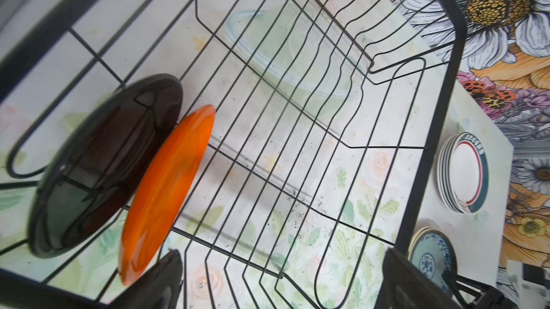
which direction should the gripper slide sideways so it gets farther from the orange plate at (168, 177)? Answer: Right
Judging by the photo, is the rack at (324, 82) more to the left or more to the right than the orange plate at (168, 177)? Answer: Right
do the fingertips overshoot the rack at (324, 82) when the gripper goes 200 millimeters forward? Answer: No
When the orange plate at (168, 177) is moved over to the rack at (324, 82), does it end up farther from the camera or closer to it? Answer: Farther
